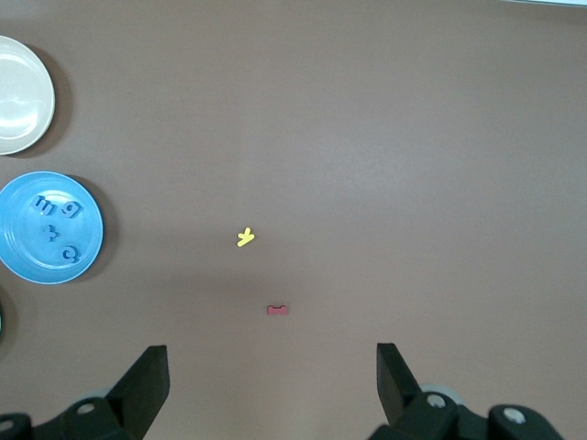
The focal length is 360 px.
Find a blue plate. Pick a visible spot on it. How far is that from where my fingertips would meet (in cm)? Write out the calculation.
Where the fingertips would meet: pixel (272, 350), depth ≈ 16.4 cm
Blue plate: pixel (18, 265), depth ≈ 62.4 cm
Ahead = object depth - fingertip depth = 62.4 - 16.4 = 46.0 cm
Right of the fingertips ≈ -48.0 cm
Down from the fingertips ≈ 1.8 cm
Total distance = sqrt(ahead^2 + right^2 + down^2) = sqrt(46.0^2 + (-48.0)^2 + 1.8^2) = 66.5 cm
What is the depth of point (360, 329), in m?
0.644
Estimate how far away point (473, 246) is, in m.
0.629
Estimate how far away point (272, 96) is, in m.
0.614
